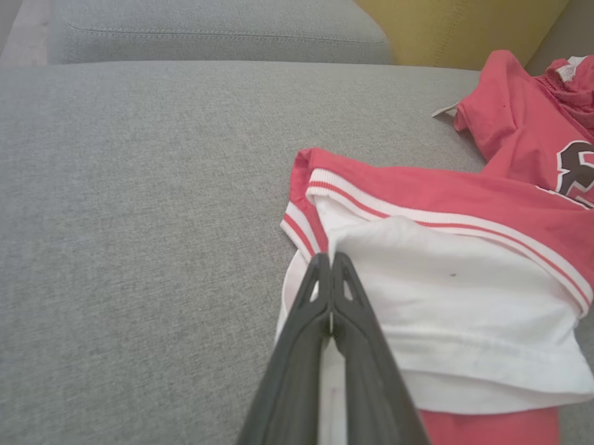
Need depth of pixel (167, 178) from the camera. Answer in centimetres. ~18.2 centimetres.
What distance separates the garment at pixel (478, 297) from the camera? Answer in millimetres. ~117 millimetres.
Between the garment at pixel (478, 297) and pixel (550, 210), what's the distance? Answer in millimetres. ~79 millimetres.
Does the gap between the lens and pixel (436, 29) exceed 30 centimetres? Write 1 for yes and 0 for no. 1
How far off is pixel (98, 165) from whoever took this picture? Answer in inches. ~7.2 inches.
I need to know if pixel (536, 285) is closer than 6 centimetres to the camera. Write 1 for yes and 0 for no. 0
